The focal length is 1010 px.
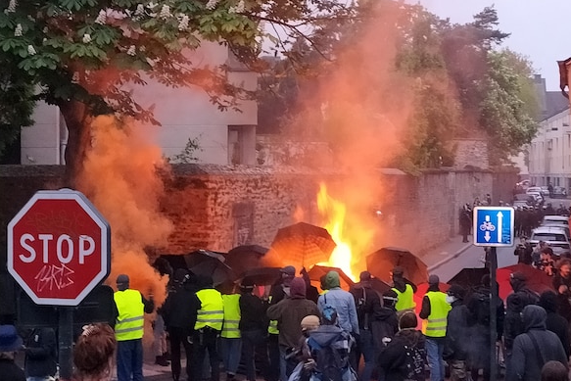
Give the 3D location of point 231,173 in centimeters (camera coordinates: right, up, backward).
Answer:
(-116, 36, -2183)

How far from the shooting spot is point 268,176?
24015 millimetres

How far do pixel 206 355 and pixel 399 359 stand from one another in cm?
527

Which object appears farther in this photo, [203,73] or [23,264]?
[203,73]

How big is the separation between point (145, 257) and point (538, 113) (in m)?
46.1

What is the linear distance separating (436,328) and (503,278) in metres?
2.39

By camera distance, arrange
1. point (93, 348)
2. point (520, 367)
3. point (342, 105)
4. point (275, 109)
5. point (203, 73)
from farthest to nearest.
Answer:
point (275, 109) > point (342, 105) > point (203, 73) > point (520, 367) > point (93, 348)

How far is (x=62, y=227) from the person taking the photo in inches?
231

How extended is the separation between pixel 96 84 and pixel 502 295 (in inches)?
300

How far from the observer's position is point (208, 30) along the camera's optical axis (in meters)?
14.4

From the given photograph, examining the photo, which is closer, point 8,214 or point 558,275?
point 558,275

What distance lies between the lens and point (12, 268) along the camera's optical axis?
5873 mm

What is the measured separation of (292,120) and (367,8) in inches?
701

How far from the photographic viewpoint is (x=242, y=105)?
107 feet

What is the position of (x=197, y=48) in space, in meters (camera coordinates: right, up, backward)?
(-1.29, 2.08, -14.89)

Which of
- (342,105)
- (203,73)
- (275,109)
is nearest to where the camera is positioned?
(203,73)

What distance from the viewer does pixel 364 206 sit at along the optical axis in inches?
1193

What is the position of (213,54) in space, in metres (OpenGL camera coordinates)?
(-1.85, 3.47, -25.87)

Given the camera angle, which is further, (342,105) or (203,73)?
(342,105)

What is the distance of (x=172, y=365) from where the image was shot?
1418 cm

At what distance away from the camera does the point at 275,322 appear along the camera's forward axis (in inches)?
533

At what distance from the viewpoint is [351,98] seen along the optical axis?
1223 inches

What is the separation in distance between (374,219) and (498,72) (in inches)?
807
